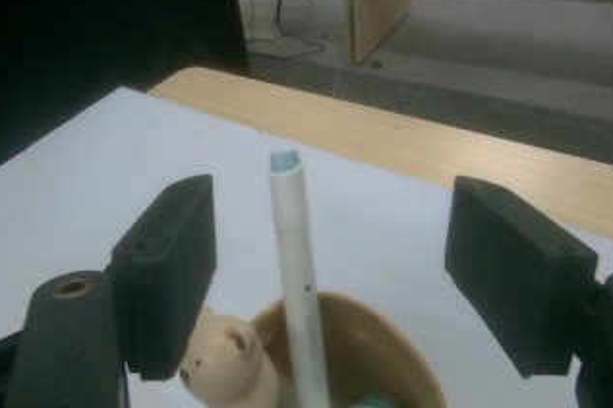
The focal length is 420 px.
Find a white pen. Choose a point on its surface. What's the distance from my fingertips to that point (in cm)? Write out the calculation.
Where the fingertips would meet: pixel (326, 208), depth ≈ 11.2 cm
White pen: pixel (300, 273), depth ≈ 13.6 cm
Ahead = object depth - fingertip depth = 13.6 - 11.2 = 2.4 cm
Right of the fingertips ≈ -0.6 cm
Down from the fingertips ≈ 2.3 cm
Total distance = √(ahead² + right² + down²) = √(2.4² + (-0.6)² + 2.3²) = 3.4 cm
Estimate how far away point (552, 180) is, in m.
0.319
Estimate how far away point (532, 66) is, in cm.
158.9
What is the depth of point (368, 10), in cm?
163.9
